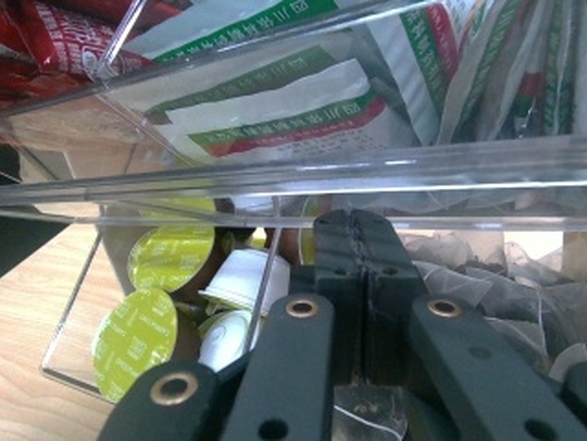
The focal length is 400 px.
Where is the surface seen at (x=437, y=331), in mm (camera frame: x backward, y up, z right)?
(-64, -18, 24)

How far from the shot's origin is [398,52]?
0.297 feet

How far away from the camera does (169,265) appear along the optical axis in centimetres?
21.3

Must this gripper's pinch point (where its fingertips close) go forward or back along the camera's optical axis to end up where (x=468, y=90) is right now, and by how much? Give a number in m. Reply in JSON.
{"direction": "back", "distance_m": 0.020}

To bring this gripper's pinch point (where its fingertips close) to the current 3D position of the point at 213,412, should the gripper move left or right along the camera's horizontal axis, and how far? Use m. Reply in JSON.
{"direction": "left", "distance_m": 0.026}

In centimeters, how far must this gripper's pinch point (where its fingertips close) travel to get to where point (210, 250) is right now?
11.1

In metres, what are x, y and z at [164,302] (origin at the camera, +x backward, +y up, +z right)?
(-0.194, -0.039, -0.062)

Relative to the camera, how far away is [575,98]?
9.4cm

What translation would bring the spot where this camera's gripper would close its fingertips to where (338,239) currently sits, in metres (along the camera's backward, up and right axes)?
(0.015, 0.004, -0.004)

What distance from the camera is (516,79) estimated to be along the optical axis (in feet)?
0.33

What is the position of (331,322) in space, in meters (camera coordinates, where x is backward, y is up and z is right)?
(-0.069, -0.018, 0.007)

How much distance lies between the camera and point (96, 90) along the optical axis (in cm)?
10.9

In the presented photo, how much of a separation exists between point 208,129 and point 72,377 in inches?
6.64

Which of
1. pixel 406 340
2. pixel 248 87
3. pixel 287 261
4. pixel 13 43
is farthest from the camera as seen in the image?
pixel 287 261

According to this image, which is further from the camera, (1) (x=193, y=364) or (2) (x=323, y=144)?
(2) (x=323, y=144)

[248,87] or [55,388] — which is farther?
[55,388]

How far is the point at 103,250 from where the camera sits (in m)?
0.25

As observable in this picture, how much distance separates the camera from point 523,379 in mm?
53

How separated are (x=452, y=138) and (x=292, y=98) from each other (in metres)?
0.05

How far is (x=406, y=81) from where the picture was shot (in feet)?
0.32

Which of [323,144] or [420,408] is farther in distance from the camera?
[323,144]

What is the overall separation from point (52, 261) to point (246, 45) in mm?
548

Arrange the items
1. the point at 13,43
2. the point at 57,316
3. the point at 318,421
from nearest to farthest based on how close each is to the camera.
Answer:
1. the point at 318,421
2. the point at 13,43
3. the point at 57,316

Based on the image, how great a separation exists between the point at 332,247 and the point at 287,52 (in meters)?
0.04

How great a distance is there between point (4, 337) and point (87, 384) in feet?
0.96

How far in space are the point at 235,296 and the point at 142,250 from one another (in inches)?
3.04

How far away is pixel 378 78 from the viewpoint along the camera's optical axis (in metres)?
0.10
